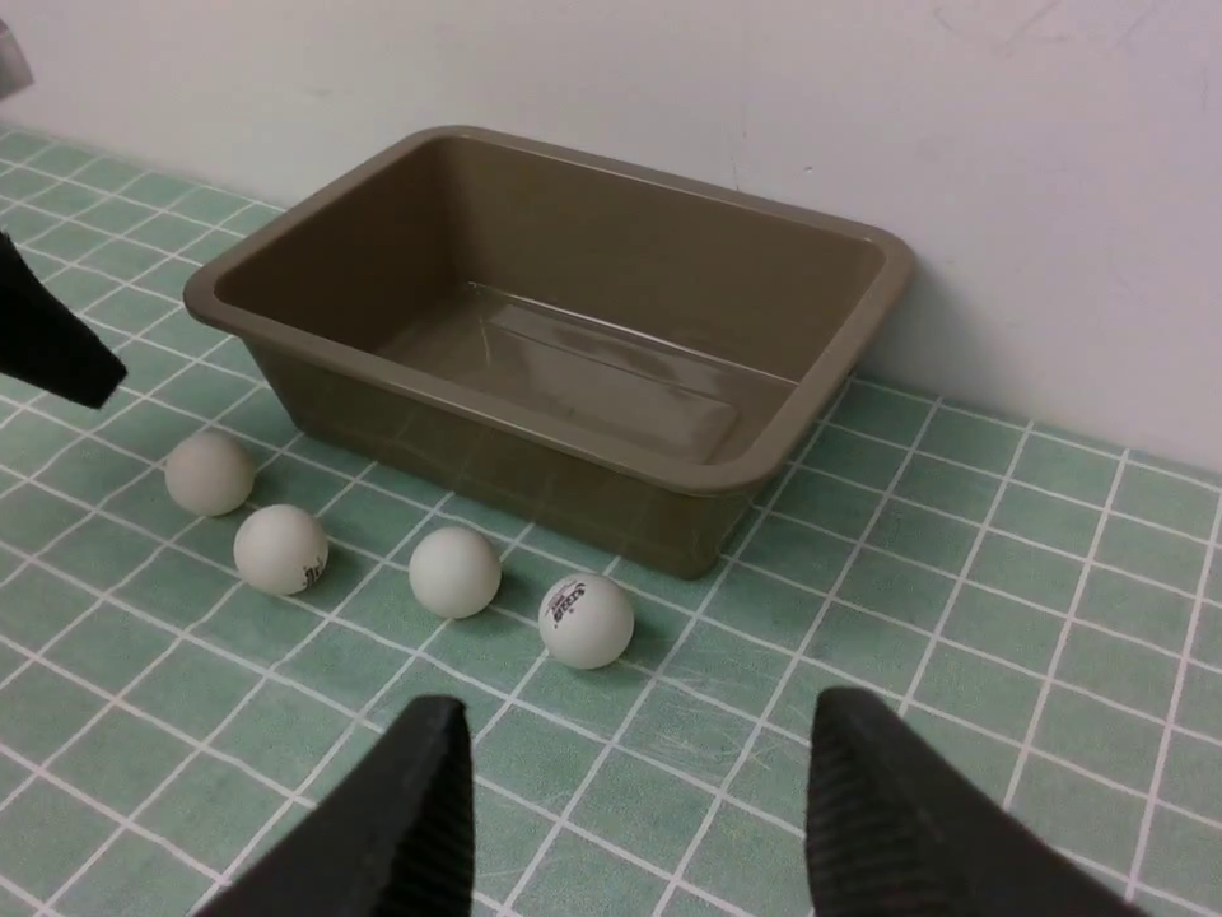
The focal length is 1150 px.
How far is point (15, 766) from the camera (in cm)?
46.8
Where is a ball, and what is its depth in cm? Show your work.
Location: (586, 613)
Edge pixels: (586, 573), (586, 669)
Size in pixels = 669 - 573 = 96 px
Actual size ≈ 4.0 cm
Distance = focal length · actual size / size in pixels = 1150 · 4.0 / 96 = 47.9 cm
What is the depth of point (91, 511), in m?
0.589
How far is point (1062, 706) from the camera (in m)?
0.483
